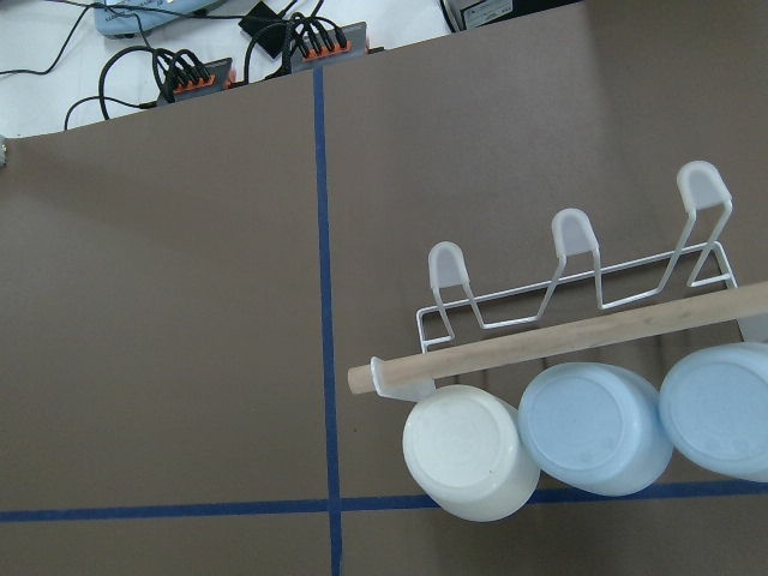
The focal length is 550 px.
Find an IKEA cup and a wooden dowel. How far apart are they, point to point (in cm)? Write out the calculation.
IKEA cup: pixel (468, 459), depth ≈ 26.4 cm
Wooden dowel: pixel (737, 303), depth ≈ 23.7 cm
Difference in the image plane ≈ 13.4 cm
Depth difference = 26.4 − 23.7 = 2.7 cm
Straight-line distance = √(difference in the image plane² + depth difference²) = √(13.4² + 2.7²) = 13.7 cm
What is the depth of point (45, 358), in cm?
55.3
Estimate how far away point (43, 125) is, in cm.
76.9
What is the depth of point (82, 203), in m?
0.583
